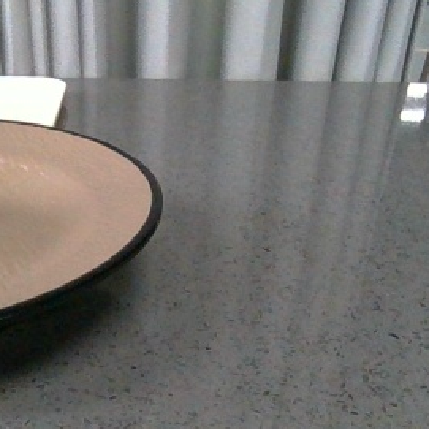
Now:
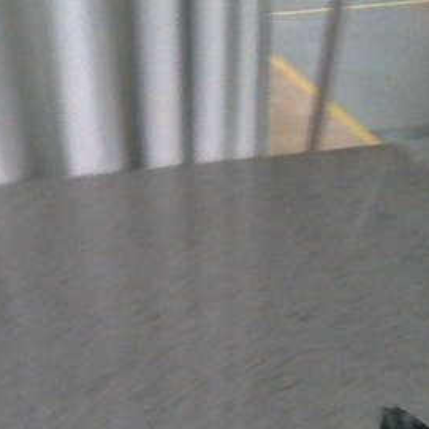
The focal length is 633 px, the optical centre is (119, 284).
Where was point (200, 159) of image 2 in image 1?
[346, 79]
